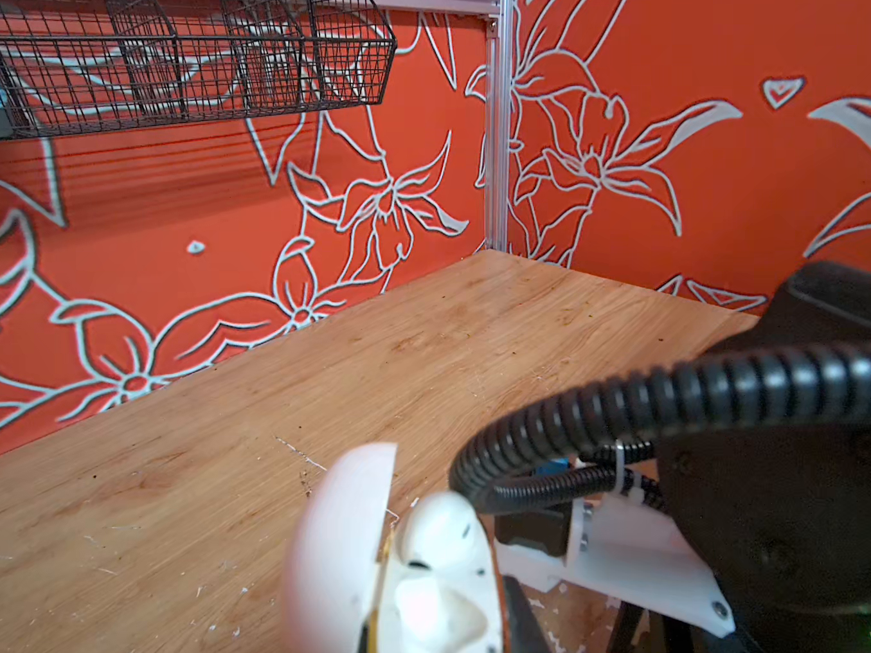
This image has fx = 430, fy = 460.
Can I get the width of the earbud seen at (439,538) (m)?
0.017 m
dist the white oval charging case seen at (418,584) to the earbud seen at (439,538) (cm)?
1.0 cm
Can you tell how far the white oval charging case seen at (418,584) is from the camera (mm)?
76 mm
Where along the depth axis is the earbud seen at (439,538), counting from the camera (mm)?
83 mm
